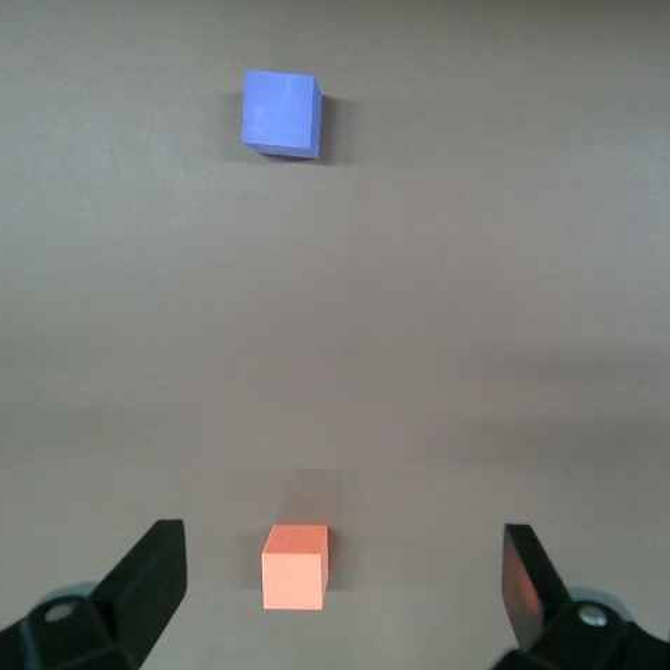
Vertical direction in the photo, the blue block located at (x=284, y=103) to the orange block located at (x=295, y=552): down.
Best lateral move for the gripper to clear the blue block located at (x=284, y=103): right.
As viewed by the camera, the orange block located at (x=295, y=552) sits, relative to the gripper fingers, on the left.
